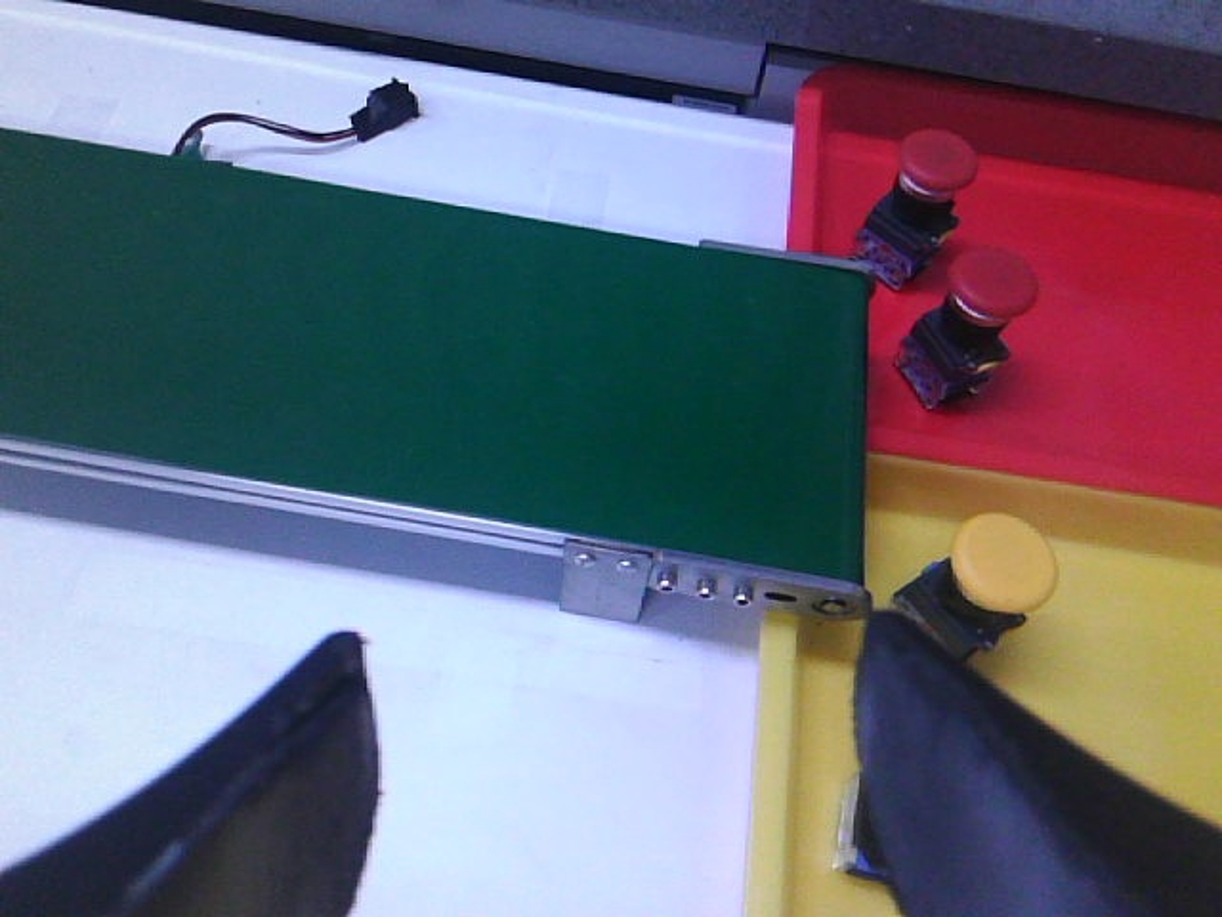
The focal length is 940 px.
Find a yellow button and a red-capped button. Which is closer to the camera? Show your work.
Yellow button: at (1003, 562), depth ≈ 33.8 cm
Red-capped button: at (995, 285), depth ≈ 40.2 cm
Comparison: 33.8 < 40.2
Answer: yellow button
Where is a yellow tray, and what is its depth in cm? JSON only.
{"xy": [1117, 660], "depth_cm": 40.1}
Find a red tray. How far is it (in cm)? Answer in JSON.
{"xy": [1100, 191], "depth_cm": 54.5}
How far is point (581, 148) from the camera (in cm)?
53.8
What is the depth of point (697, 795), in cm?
36.5
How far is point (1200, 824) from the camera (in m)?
0.070
